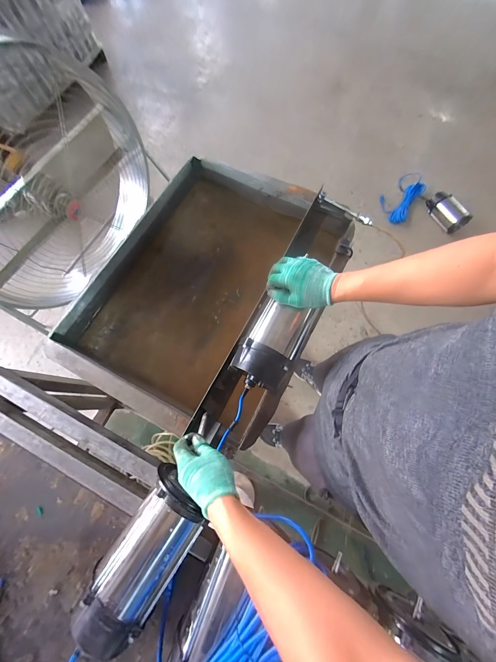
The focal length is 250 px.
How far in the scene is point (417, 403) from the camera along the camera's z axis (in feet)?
0.912

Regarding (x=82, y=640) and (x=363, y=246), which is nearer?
(x=82, y=640)

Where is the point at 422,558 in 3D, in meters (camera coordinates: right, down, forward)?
(0.204, 0.266, 0.294)

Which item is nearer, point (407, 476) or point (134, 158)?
point (407, 476)

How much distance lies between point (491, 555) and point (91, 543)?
662mm

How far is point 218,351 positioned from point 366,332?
94.7 centimetres

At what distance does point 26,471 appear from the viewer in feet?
1.781

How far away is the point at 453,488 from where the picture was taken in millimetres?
191

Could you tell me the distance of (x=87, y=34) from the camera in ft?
5.697

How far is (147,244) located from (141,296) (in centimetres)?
16.5

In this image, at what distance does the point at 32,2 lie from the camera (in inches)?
55.19

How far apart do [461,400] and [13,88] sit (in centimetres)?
261.1

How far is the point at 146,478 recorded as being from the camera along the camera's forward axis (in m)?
0.543

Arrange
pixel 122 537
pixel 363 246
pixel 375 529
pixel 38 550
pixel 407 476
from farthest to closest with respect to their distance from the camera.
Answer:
pixel 363 246, pixel 38 550, pixel 122 537, pixel 375 529, pixel 407 476

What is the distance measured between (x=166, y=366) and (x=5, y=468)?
411 millimetres

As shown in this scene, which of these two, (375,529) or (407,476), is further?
(375,529)

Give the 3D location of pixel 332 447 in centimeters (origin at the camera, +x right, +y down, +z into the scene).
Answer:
(14.9, 20.5, 44.2)

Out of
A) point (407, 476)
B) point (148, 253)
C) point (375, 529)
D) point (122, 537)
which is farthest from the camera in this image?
point (148, 253)

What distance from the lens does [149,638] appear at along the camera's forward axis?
48.0 cm

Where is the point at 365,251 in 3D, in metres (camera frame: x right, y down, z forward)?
(0.706, -0.475, 1.508)

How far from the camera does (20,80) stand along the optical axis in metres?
1.542

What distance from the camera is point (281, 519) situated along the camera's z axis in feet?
1.378

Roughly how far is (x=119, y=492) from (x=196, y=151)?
2077 millimetres
